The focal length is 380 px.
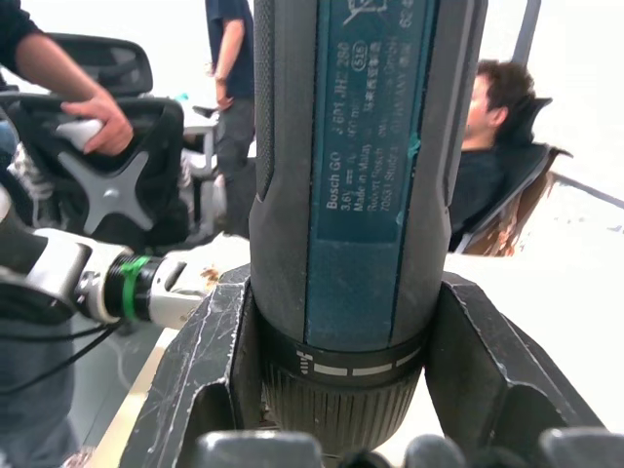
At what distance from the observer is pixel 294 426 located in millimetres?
83

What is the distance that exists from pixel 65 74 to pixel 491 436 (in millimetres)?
900

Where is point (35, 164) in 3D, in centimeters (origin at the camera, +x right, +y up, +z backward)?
(-84.6, 19.4, -115.9)

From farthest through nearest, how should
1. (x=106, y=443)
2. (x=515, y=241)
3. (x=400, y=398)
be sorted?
(x=515, y=241), (x=106, y=443), (x=400, y=398)

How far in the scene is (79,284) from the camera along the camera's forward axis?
31.2 centimetres

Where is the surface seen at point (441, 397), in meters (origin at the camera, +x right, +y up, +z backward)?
(0.026, -0.034, -0.077)

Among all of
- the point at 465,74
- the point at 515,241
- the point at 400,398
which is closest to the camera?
the point at 465,74

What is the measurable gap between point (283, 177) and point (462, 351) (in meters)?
0.04

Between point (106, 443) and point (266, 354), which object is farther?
point (106, 443)

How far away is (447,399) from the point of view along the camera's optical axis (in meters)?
0.07

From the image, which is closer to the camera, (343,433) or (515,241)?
(343,433)

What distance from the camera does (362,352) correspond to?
0.227 feet

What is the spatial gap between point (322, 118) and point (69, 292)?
32.4 centimetres

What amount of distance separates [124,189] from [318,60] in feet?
4.29

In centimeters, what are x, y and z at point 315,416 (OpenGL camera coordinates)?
(0.0, -3.9, -7.9)

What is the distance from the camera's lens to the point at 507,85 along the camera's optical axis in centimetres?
106.7

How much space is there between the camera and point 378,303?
0.216 ft

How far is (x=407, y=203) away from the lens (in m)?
0.06

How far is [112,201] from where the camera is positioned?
4.028 feet

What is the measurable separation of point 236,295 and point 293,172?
0.03m

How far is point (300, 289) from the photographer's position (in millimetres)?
66

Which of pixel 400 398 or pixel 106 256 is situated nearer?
pixel 400 398
